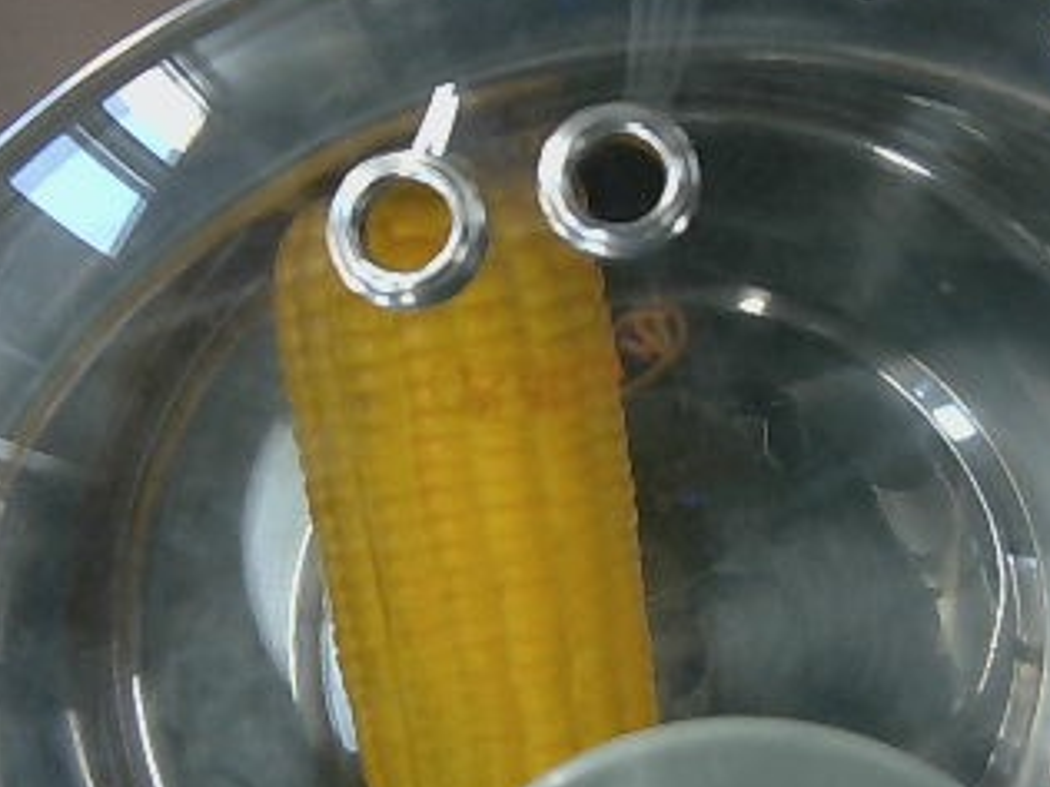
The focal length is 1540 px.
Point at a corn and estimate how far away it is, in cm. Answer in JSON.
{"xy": [460, 426], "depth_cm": 21.2}
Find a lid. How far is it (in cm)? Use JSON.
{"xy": [1045, 386], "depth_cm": 26.0}
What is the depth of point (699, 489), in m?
0.283
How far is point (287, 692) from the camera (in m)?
0.249
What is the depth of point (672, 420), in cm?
27.9
